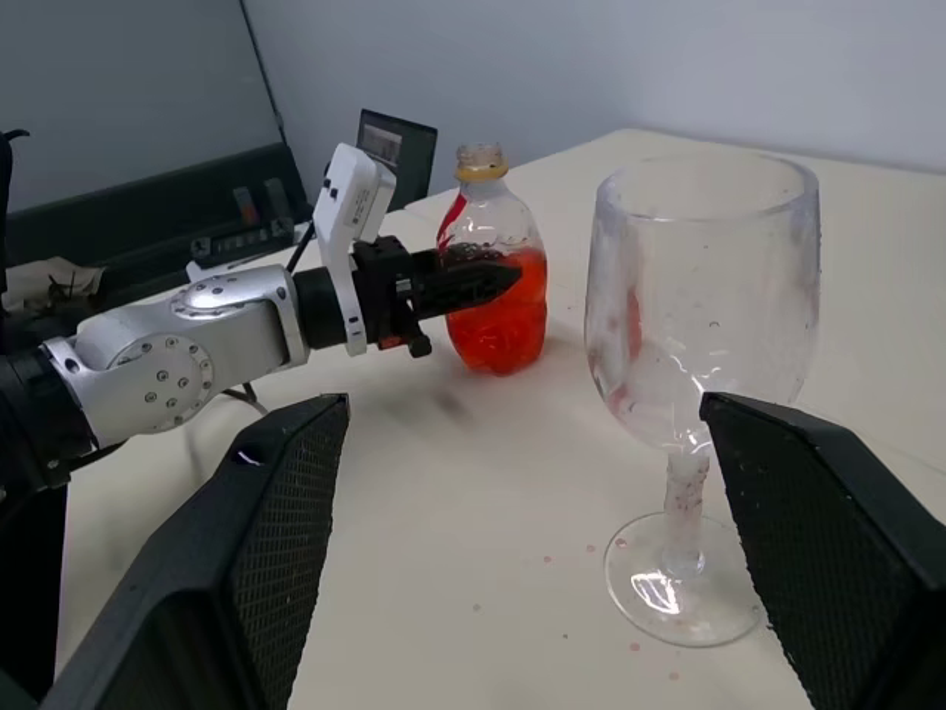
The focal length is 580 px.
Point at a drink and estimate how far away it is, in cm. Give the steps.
Pixel: (498, 318)
Endpoints: (479, 145), (506, 374)
Size in pixels = √((506 − 479)² + (374 − 145)²) = 231 px
Real size ≈ 14.6 cm
Depth = focal length × real size ÷ size in pixels = 580 × 14.6 ÷ 231 = 36.7 cm
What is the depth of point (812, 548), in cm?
7.2
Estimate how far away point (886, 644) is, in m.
0.061
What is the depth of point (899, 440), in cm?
28.8
